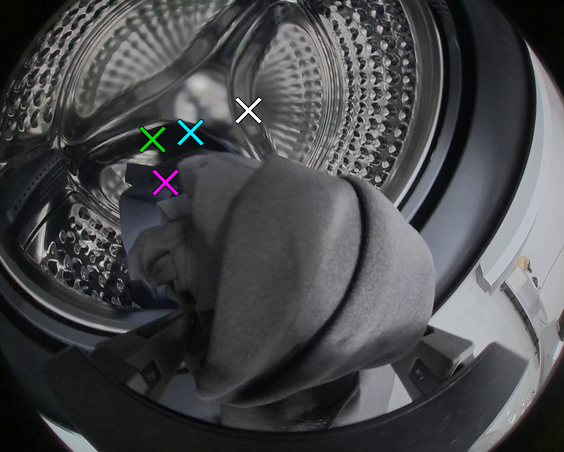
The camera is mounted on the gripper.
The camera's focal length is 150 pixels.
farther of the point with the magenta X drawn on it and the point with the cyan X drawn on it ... The point with the cyan X drawn on it.
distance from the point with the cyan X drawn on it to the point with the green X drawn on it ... 5.8 centimetres.
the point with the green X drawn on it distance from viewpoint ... 15.3 centimetres.
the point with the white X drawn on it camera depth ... 18.7 centimetres.
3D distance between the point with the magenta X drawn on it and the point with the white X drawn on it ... 15.2 centimetres.
